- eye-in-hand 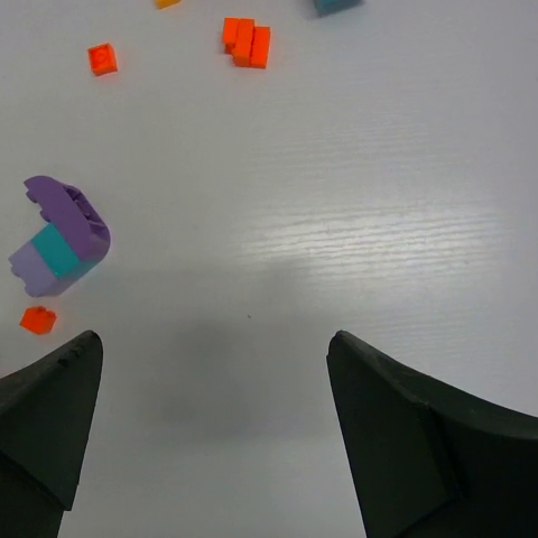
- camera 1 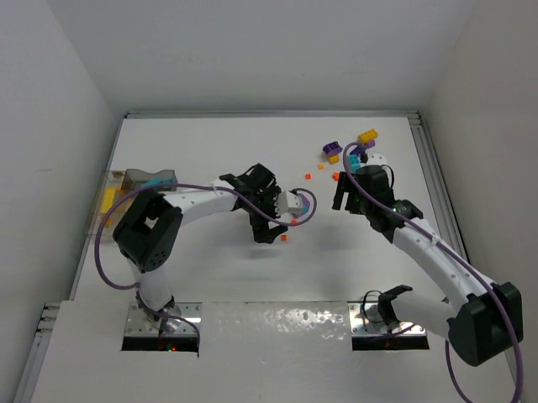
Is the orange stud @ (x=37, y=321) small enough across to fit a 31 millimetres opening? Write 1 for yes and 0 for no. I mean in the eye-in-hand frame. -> 1
